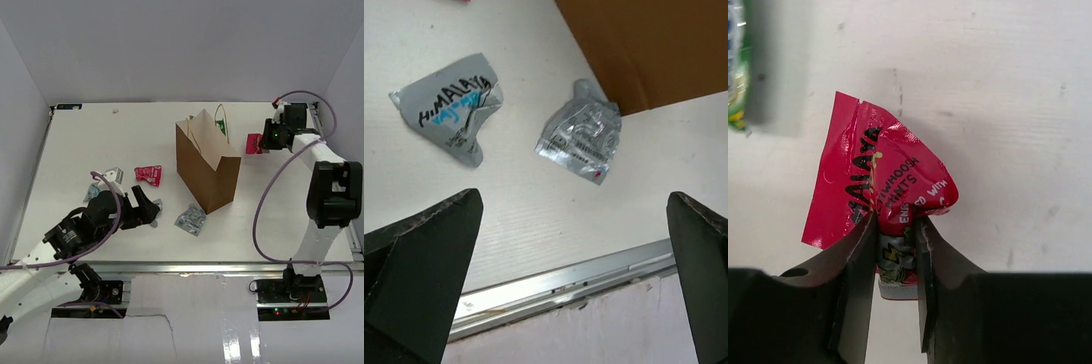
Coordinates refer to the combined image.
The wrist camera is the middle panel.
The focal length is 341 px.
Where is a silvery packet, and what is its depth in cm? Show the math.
Position in the image: (579, 132)
Edge pixels: (566, 168), (603, 98)
Size in pixels = sqrt((603 - 566)^2 + (168 - 98)^2) = 79 px
Actual size: about 8.8 cm
Depth = focal length * actual size / size in pixels = 341 * 8.8 / 79 = 38.0 cm
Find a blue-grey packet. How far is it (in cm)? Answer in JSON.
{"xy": [453, 109], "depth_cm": 28.7}
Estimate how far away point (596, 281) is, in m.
0.394
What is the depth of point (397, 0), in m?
0.290
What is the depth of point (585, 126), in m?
0.373
